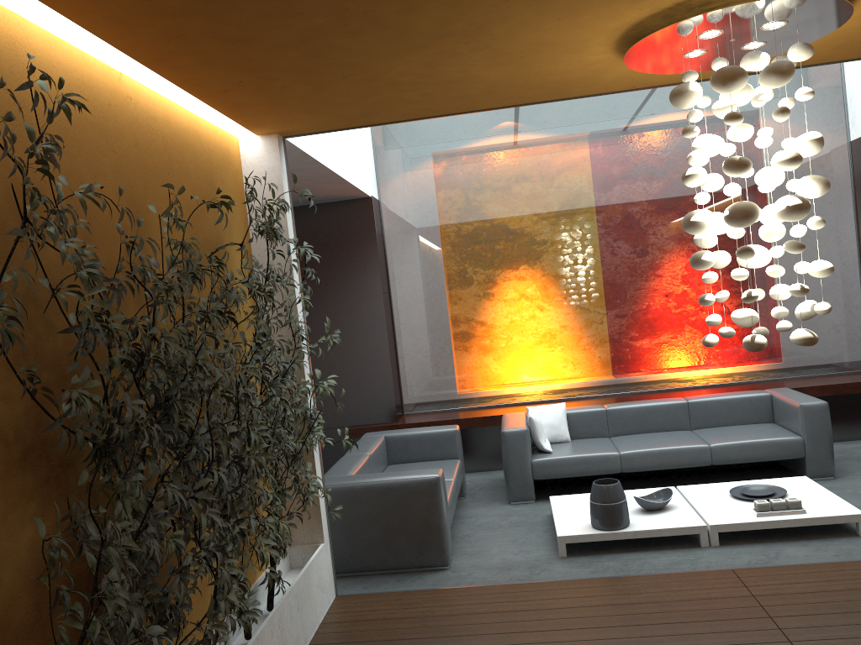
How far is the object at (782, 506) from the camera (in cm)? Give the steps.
Endpoints: (754, 509), (802, 505)
Real size ≈ 33.1 cm
Size in pixels = sqrt((802 - 754)^2 + (509 - 505)^2) = 48 px
Focal length ≈ 750 px
Depth = focal length * real size / size in pixels = 750 * 33.1 / 48 = 517.2 cm
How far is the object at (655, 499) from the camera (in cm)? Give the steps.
Endpoints: (637, 502), (672, 492)
Real size ≈ 27.3 cm
Size in pixels = sqrt((672 - 637)^2 + (502 - 492)^2) = 36 px
Depth = focal length * real size / size in pixels = 750 * 27.3 / 36 = 568.8 cm
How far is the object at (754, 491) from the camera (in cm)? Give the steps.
Endpoints: (729, 492), (787, 492)
Real size ≈ 42.8 cm
Size in pixels = 787 - 729 = 58 px
Depth = focal length * real size / size in pixels = 750 * 42.8 / 58 = 553.4 cm
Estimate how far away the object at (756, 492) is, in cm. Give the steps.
Endpoints: (741, 491), (775, 491)
Real size ≈ 25.5 cm
Size in pixels = 775 - 741 = 34 px
Depth = focal length * real size / size in pixels = 750 * 25.5 / 34 = 562.5 cm
